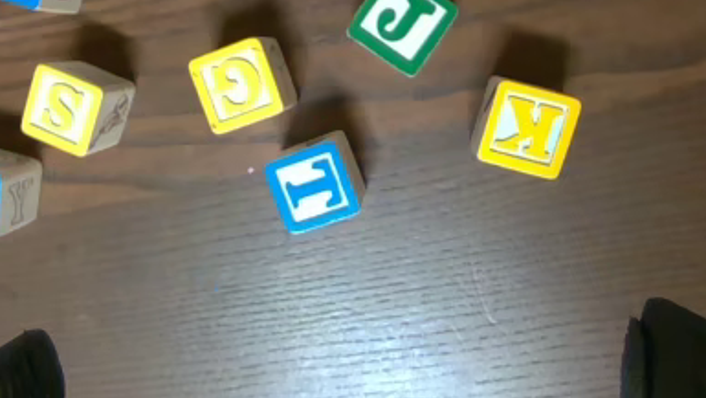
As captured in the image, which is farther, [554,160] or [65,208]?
[65,208]

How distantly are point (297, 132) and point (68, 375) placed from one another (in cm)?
17.1

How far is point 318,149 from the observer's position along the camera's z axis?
22.4 cm

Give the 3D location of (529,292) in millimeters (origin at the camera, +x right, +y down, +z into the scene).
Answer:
(75, 40, 262)

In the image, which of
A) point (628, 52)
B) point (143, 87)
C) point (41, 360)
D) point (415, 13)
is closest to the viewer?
point (41, 360)

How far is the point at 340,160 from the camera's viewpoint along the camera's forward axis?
0.737 feet

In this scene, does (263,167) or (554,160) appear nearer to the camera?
(554,160)

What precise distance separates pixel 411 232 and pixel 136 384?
6.12 inches

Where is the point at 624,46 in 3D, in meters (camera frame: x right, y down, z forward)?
(0.107, -0.060, 0.233)

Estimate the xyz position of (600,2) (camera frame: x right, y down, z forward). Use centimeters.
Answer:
(9.7, -7.7, 23.0)

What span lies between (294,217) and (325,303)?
2.29 inches

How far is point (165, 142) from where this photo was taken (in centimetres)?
26.2

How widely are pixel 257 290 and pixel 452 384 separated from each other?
0.10 meters

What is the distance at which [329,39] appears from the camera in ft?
0.80

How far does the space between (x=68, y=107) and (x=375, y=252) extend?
5.55 inches

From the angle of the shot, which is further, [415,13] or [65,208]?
[65,208]

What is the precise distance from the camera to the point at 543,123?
0.21 meters

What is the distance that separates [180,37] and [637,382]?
0.707 feet

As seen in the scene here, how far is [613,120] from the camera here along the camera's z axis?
0.24m

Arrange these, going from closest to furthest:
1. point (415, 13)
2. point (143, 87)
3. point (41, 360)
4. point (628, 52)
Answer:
point (41, 360) → point (415, 13) → point (628, 52) → point (143, 87)

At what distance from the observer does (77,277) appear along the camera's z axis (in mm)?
283

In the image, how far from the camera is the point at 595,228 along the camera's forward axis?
252 millimetres

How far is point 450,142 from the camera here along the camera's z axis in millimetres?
249
